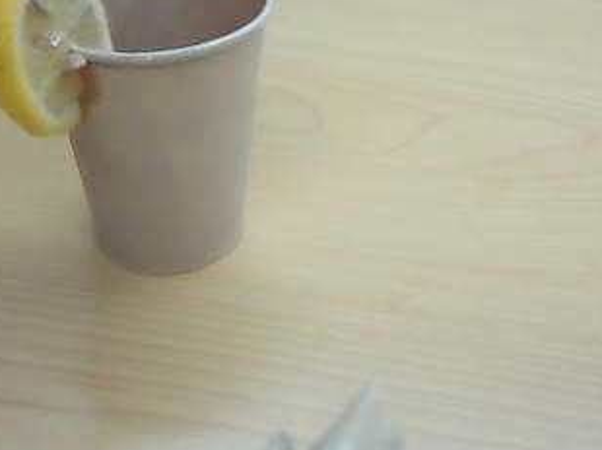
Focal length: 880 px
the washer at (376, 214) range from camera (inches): no washer visible
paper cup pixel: (167, 119)
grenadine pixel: no grenadine in view
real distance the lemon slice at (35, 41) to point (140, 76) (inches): 1
